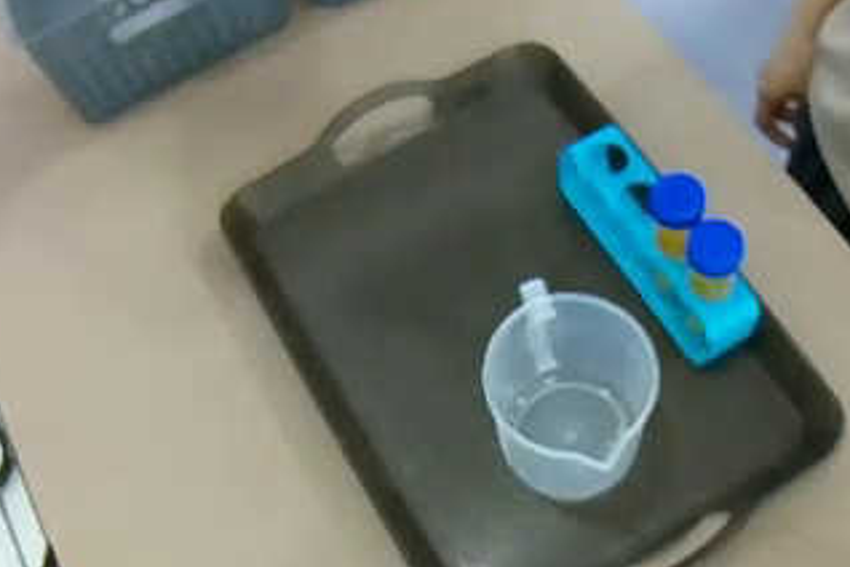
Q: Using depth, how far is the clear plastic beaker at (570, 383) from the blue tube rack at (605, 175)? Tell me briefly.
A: Estimated: 5.5 inches.
